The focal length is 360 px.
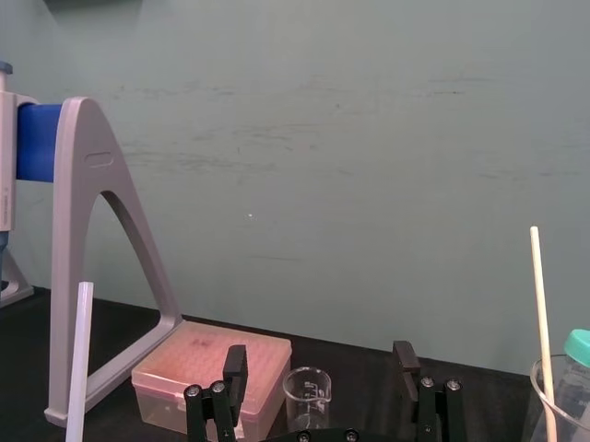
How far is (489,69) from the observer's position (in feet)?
1.725

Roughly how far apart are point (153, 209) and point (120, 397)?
50.8cm

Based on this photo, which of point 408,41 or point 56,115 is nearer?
point 56,115

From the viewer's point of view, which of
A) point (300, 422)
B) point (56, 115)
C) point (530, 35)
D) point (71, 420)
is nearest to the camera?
point (71, 420)

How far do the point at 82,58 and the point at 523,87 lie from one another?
803mm

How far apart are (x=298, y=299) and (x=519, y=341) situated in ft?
1.327

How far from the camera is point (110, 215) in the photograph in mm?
808

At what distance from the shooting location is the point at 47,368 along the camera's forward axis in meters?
0.383

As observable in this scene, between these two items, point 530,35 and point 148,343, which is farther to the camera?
point 530,35

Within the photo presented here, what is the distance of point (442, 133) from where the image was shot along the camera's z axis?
570mm

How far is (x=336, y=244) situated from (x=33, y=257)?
80.1cm

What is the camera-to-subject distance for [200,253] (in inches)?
30.80

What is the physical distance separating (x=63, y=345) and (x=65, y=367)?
0.019 m

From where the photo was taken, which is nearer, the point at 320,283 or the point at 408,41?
the point at 408,41

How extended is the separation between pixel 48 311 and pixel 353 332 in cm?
51.7

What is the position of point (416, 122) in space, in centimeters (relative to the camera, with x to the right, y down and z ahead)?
(18.7, -16.7, 57.7)

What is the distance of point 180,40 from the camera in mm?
656

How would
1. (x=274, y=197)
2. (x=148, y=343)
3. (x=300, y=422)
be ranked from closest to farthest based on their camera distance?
(x=300, y=422) → (x=148, y=343) → (x=274, y=197)

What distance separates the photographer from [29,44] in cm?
75.8

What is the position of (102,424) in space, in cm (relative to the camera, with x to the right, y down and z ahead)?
(-17.1, 17.3, 31.3)

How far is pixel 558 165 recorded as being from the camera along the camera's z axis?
534 millimetres

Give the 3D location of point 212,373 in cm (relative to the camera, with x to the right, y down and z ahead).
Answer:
(-7.2, 12.3, 30.3)

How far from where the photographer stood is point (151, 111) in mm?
717
